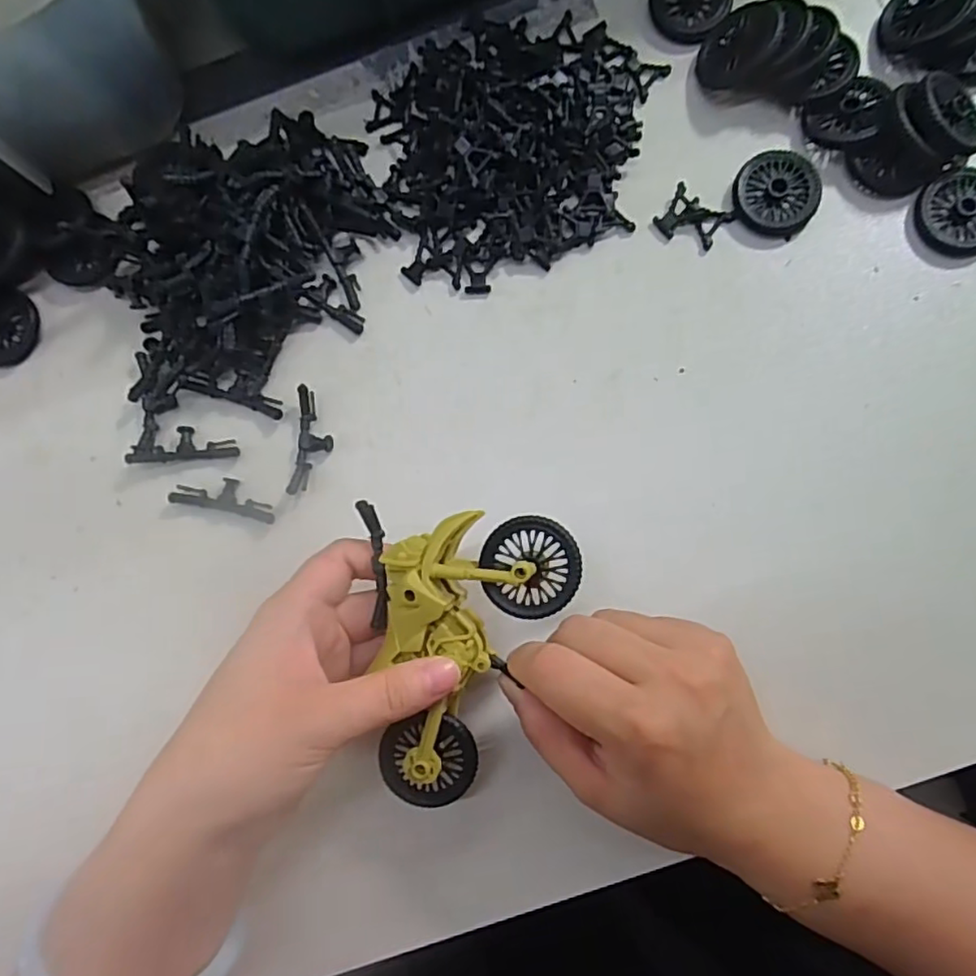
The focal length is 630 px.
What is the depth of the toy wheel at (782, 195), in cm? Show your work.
Opposite edges: (731, 194), (822, 194)
Actual size ≈ 4.0 cm
Apparent size = 822 − 731 = 91 px
Depth = focal length × actual size ÷ apparent size = 630 × 4.0 ÷ 91 = 27.7 cm
